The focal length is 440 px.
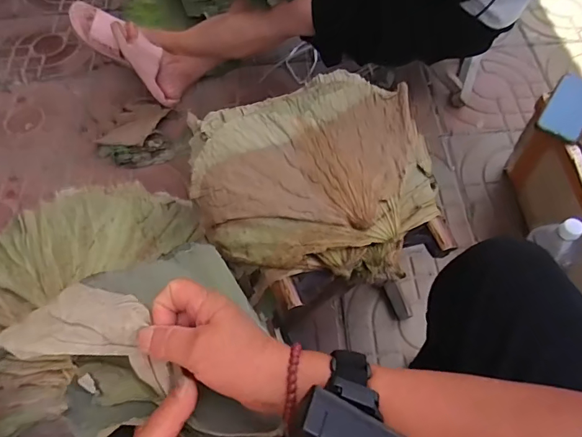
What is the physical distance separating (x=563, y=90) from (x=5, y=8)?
1697mm

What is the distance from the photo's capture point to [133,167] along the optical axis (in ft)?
3.601

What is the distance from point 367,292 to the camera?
3.006ft

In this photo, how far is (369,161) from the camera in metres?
0.638

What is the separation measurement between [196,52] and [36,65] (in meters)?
0.545

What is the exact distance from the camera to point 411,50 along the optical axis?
3.229 ft

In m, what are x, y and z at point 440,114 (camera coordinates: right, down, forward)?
(0.391, -0.272, 1.165)

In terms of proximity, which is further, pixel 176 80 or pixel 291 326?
pixel 176 80

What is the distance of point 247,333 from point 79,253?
2.016ft

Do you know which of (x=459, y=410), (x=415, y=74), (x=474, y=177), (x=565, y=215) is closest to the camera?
(x=459, y=410)

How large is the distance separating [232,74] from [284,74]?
15.8cm

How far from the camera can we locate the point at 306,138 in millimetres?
668

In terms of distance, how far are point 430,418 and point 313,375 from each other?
0.078 m

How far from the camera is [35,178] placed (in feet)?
3.623

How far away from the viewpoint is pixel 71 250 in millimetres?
819

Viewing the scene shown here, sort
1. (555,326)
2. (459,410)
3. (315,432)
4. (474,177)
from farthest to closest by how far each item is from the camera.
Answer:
(474,177), (555,326), (459,410), (315,432)

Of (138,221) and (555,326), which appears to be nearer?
(555,326)

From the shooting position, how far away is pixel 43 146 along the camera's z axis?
1.167 meters

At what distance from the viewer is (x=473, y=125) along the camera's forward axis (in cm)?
114.2

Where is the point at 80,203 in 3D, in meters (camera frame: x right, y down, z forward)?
(-0.414, -0.030, 0.877)

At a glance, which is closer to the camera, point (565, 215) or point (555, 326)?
point (555, 326)

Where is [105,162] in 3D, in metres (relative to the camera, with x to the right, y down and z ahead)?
(-0.461, -0.138, 1.106)

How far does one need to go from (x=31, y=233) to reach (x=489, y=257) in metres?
0.792
